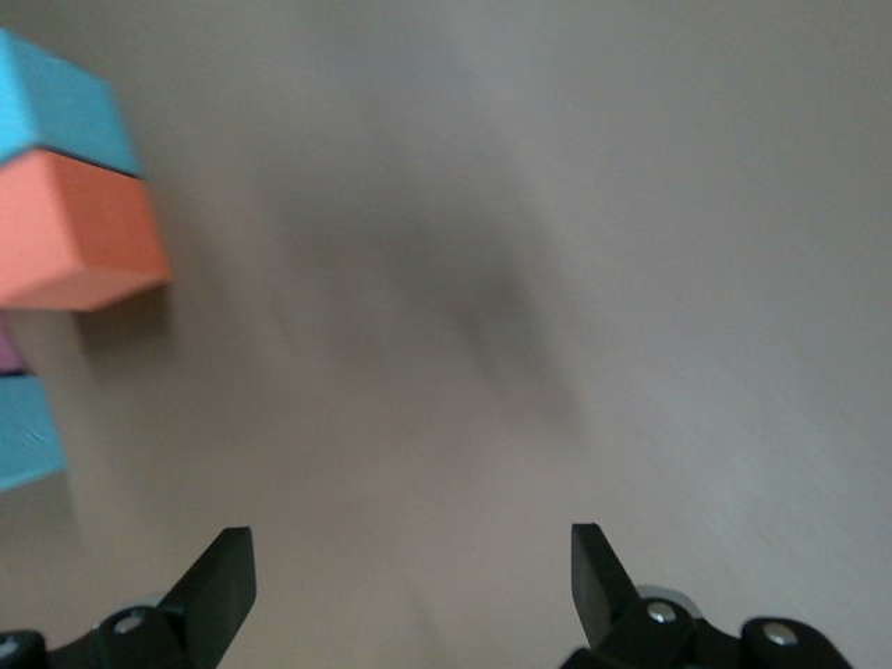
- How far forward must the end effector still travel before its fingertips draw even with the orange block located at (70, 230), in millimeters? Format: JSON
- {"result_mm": 109}
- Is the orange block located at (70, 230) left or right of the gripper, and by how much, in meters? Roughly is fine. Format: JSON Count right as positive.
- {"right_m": -0.17}
